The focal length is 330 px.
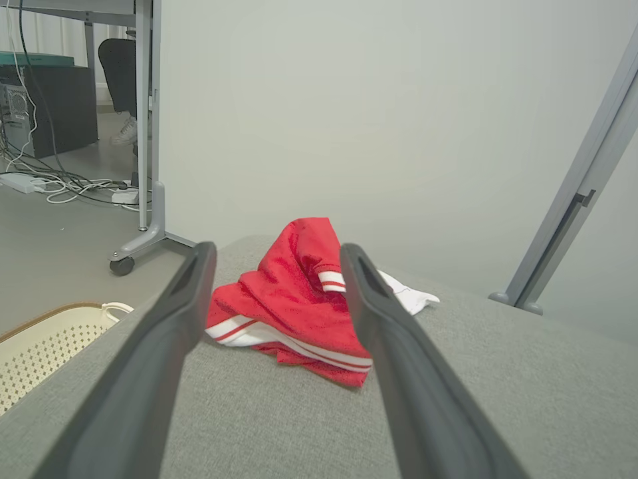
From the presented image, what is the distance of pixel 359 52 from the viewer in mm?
693

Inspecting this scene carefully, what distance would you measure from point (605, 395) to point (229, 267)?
0.431m

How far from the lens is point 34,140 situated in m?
1.644

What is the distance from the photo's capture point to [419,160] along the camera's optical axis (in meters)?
0.735

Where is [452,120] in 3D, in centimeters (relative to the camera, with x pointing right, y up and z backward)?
(27.1, 24.4, -68.6)

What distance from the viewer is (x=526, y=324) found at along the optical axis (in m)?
0.443

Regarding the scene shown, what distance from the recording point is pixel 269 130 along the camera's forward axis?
820 mm

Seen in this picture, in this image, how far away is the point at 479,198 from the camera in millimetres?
724

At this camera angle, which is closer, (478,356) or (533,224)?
(478,356)

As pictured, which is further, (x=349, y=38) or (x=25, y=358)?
(x=349, y=38)

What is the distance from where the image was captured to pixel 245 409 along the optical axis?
0.809ft

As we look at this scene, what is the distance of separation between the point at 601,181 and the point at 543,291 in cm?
25.2

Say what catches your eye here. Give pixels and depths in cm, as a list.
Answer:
- garment (288, 305): 28.5 cm

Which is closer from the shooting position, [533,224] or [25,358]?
[25,358]

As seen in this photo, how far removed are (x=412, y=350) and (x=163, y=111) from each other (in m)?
1.041

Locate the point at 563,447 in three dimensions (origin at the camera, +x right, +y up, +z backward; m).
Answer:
(0.195, -0.166, -0.272)

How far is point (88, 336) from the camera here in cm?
60.2

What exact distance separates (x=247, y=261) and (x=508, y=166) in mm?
563
